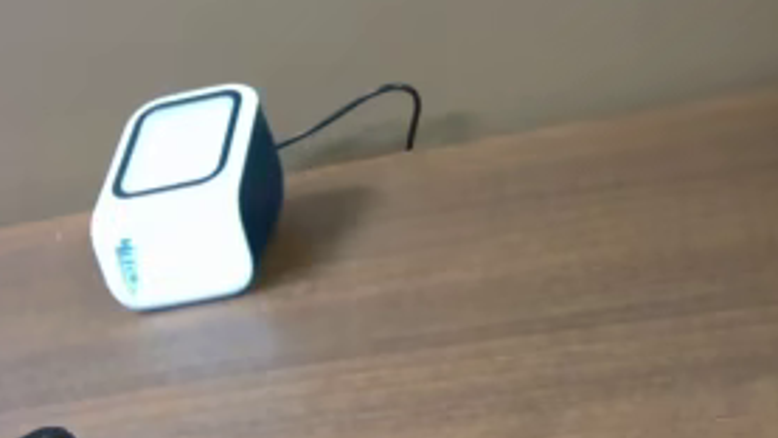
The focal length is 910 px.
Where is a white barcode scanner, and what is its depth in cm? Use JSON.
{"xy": [195, 181], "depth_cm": 51.5}
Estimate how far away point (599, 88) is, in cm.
64.7
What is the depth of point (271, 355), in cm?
46.1
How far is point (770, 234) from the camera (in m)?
0.461
